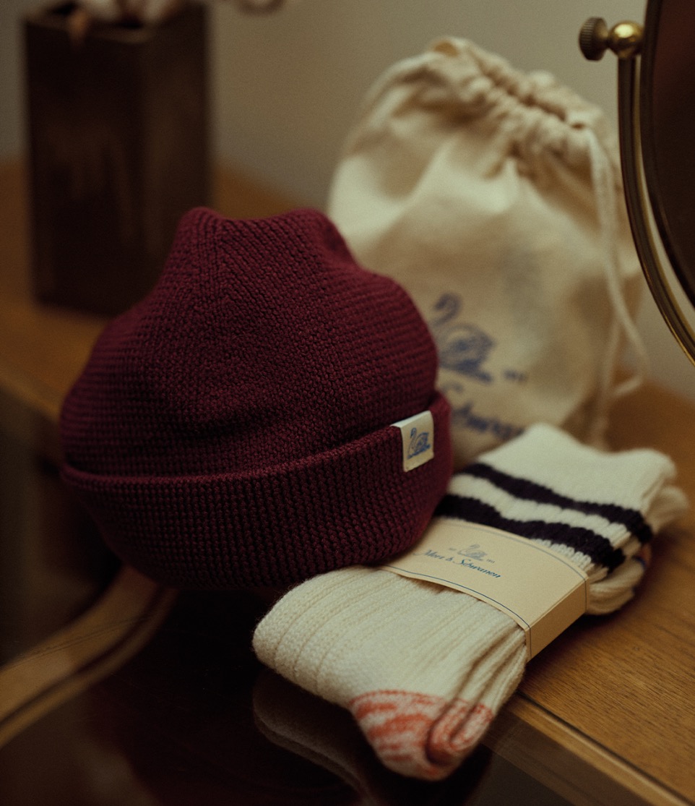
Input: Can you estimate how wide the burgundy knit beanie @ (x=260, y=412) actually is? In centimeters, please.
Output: 20.1 centimetres
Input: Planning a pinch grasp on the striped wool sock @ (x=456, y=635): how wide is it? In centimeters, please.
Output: Just about 9.5 centimetres.
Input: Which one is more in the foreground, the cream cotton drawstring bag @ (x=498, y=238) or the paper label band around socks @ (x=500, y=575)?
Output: Looks like the paper label band around socks.
